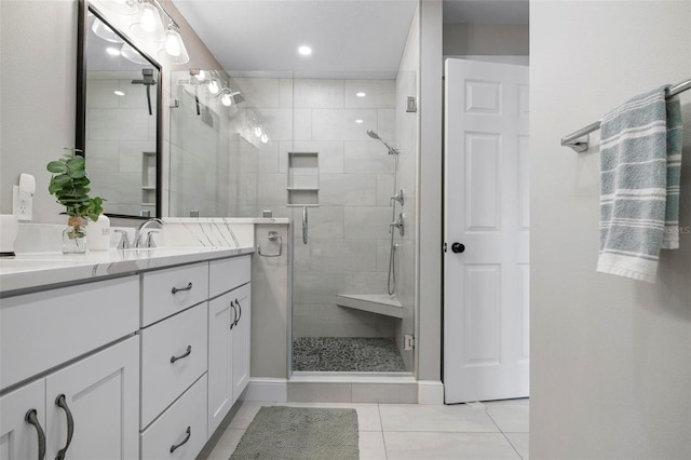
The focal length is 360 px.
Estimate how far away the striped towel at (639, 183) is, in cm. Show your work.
Edge pixels: (641, 93), (638, 280)
True span ~ 36.5 cm
Span in pixels = sqrt((641 - 638)**2 + (280 - 93)**2) = 187 px
Distance from the camera = focal length * true span / span in pixels = 360 * 36.5 / 187 = 70.3 cm
